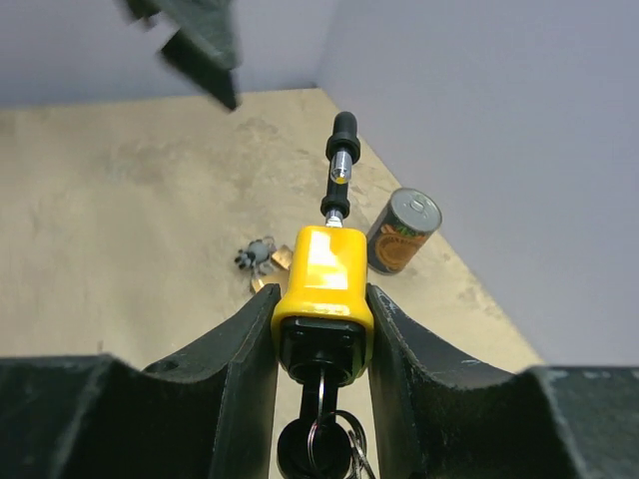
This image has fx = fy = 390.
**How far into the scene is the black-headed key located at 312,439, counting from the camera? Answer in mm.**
100 mm

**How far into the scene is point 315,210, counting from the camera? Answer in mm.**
605 mm

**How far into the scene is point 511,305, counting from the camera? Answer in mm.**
595 mm

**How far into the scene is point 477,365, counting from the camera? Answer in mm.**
71 mm

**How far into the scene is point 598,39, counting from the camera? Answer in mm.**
423 mm

